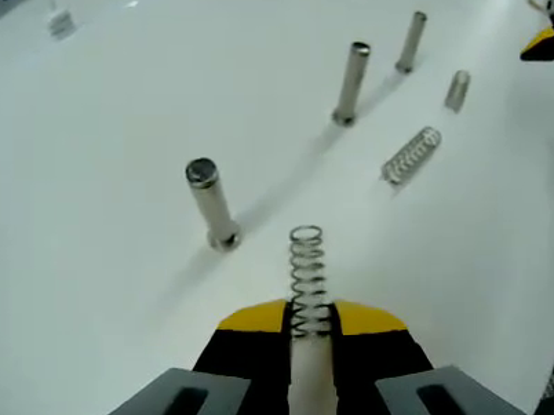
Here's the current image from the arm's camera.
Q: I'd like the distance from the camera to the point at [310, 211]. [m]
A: The point at [310, 211] sits about 0.158 m away.
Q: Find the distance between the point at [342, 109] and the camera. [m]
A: Its depth is about 0.179 m.
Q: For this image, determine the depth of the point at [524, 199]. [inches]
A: It's about 6.3 in away.
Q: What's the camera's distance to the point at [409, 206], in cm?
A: It's roughly 15.9 cm from the lens.
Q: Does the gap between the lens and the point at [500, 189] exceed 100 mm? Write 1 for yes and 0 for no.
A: 1
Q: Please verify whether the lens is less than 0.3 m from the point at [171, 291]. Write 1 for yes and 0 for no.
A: 1
